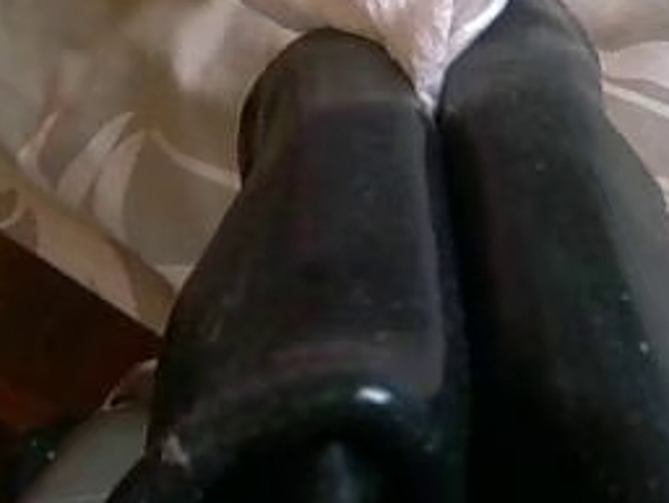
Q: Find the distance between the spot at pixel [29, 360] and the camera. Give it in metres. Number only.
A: 0.689
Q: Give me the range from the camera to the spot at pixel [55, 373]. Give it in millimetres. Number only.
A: 690
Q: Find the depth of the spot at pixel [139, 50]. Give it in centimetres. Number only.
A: 25.1
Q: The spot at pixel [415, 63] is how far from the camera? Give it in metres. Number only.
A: 0.081
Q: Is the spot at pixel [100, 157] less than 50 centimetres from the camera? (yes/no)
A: yes
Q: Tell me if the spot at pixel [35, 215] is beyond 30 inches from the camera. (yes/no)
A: no
